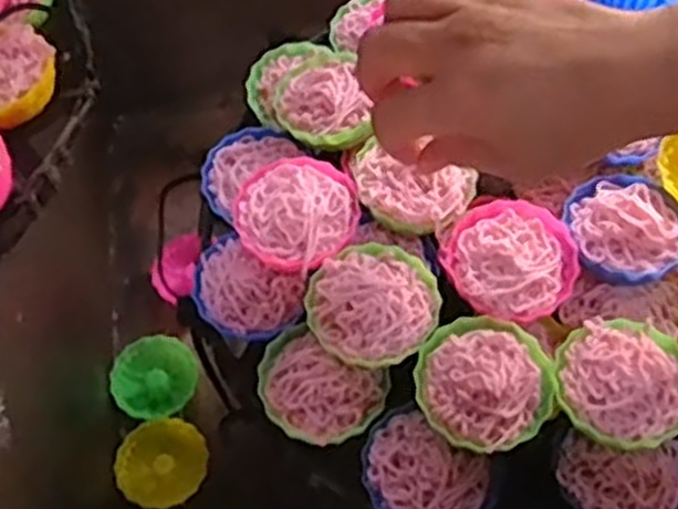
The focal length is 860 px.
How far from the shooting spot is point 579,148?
33.2 cm

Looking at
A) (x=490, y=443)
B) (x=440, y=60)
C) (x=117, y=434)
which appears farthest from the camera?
(x=117, y=434)

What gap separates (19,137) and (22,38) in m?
0.06

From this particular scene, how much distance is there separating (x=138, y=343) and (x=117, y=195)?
14.9 centimetres

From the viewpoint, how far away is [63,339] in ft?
1.80

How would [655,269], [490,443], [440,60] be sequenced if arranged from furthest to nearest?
[655,269]
[490,443]
[440,60]

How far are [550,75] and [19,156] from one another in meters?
0.28

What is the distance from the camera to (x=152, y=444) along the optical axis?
617 millimetres

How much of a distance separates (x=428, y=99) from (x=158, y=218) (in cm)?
42.4

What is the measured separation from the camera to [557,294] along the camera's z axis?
1.324 ft

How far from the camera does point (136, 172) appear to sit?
746 millimetres

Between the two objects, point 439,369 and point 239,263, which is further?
point 239,263

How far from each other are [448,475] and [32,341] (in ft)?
0.78

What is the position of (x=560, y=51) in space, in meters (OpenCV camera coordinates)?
(0.083, -0.076, 0.318)

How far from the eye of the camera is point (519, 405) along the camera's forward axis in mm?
376

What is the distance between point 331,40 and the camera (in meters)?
0.52

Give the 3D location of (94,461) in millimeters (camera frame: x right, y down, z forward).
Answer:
(-159, 135, 579)

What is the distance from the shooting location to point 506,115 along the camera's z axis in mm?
330

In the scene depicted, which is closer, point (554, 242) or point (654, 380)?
point (654, 380)

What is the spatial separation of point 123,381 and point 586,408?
378 millimetres

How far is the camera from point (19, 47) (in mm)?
467

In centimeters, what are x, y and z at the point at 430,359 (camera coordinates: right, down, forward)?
(4.1, 4.7, 38.8)

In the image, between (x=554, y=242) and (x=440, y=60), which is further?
(x=554, y=242)
